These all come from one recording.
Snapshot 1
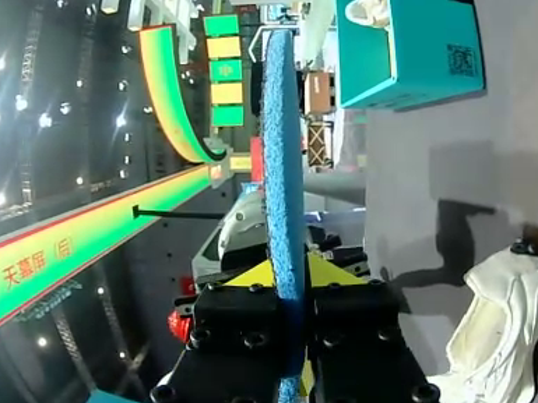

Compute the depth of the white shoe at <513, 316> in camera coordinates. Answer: 0.6 ft
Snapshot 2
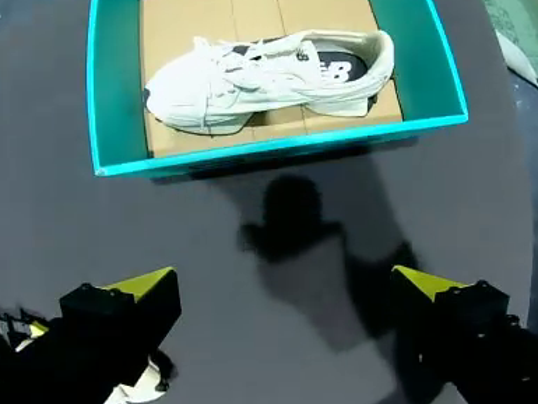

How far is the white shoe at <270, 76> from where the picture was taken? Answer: 0.9 ft
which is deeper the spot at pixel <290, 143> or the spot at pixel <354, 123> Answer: the spot at pixel <354, 123>
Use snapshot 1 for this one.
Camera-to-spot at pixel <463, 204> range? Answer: 1.3 ft
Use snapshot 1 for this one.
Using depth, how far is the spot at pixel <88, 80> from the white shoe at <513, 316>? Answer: 24.3 ft
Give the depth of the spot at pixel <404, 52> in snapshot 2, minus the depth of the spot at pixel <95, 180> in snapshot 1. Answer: -19.5 ft
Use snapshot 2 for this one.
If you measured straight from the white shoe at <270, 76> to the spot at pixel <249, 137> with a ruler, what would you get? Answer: 0.4 ft
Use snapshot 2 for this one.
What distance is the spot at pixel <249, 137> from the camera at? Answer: 1.2 ft
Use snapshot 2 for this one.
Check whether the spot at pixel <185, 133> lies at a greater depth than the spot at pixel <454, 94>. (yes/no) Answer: yes
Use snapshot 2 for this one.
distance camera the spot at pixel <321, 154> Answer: 1.2 ft
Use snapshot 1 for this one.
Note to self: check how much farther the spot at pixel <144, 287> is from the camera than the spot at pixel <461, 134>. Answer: 23.4 ft
